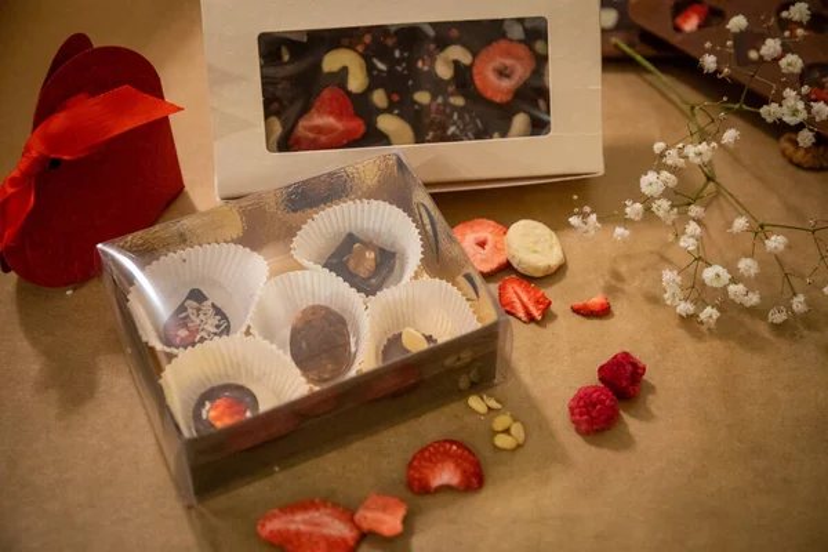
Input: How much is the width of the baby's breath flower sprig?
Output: 10.7 cm
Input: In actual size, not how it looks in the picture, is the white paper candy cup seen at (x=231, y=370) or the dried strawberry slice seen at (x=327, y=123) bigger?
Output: The white paper candy cup
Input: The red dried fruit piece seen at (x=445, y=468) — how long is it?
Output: 2.7 cm
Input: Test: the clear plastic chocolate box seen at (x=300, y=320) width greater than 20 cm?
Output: No
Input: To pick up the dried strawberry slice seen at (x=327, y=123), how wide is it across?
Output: 2.2 cm
